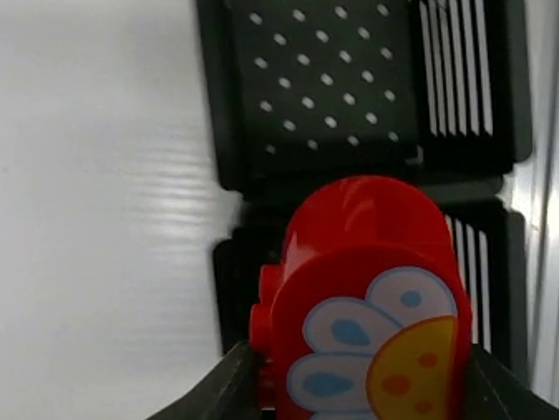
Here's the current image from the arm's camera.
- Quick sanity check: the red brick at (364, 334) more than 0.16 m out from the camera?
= no
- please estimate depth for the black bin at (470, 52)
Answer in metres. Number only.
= 0.199
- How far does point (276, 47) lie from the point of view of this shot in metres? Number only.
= 0.270
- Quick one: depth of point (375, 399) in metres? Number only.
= 0.129
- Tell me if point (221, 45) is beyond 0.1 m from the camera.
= yes
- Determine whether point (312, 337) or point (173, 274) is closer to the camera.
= point (312, 337)
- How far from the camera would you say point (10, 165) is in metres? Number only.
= 0.274
